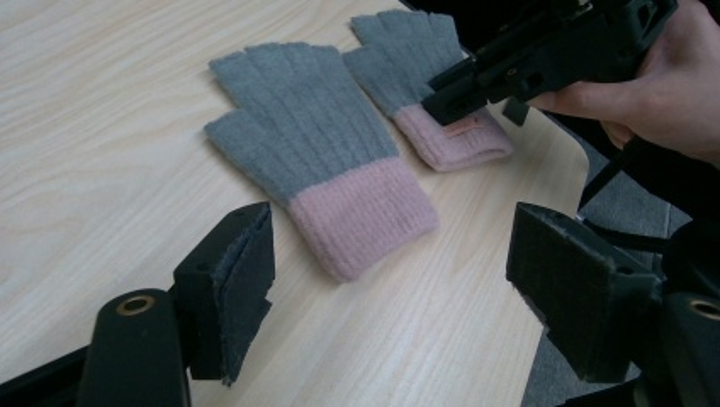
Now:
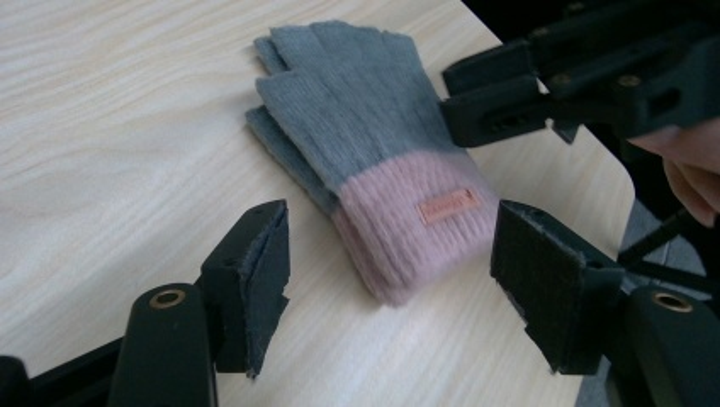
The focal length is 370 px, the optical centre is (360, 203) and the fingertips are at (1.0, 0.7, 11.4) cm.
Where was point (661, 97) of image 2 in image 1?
[530, 77]
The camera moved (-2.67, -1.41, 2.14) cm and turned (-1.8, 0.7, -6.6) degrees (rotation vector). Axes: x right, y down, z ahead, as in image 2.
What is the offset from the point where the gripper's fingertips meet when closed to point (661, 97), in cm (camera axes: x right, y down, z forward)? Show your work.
In image 1: (530, 77)
Lens distortion: small
Corrected for the turn = (530, 77) rotated by (1.8, -0.7, 6.6) degrees = (540, 85)
Parallax in x = 540 - 661 = -121 px
Pixels from centre = 540 - 360 = 180 px
Depth = (focal length * move right - pixels from centre * move ahead) / parallax = (370 * (-2.67) - 180 * 2.14) / (-121) = (-987.9 - 385.2) / (-121) = -1373.1 / (-121) = 11.3 cm
Right of the camera = (x - centre x) * depth / focal length = (661 - 360) * 11.3 / 370 = 9.2 cm
Down from the camera = (y - centre y) * depth / focal length = (97 - 203) * 11.3 / 370 = -3.2 cm
Offset = (right, down, depth) - fingertips = (9.2, -3.2, 11.3) - (1.0, 0.7, 11.4) = (8.2, -3.9, -0.1) cm
Would the fingertips close on that exact spot? no
